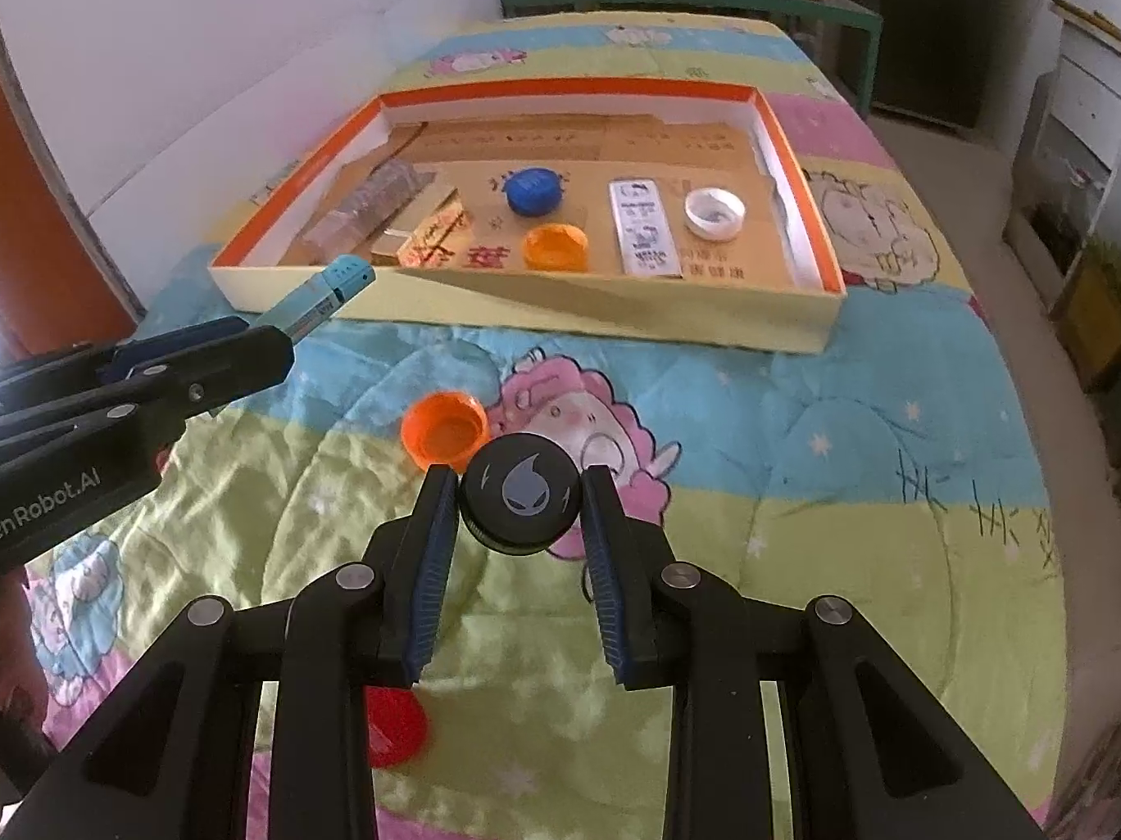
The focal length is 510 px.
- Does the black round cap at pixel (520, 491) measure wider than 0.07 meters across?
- no
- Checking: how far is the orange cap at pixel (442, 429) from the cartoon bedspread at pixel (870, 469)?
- 0.158 meters
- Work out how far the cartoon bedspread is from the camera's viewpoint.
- 0.147 meters
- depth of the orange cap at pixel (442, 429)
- 0.180 meters
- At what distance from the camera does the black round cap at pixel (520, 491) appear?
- 0.116 meters
